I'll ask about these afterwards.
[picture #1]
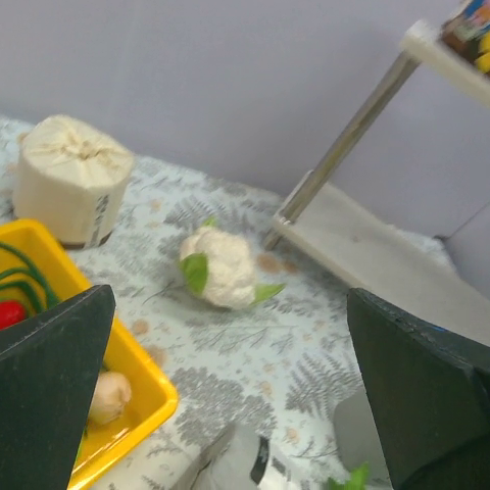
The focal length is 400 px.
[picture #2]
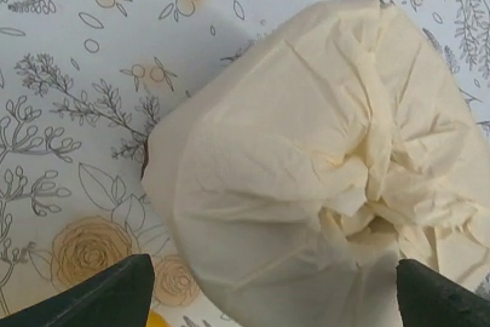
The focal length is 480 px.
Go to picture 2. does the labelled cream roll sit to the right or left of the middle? right
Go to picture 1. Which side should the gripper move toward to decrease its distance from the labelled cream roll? left
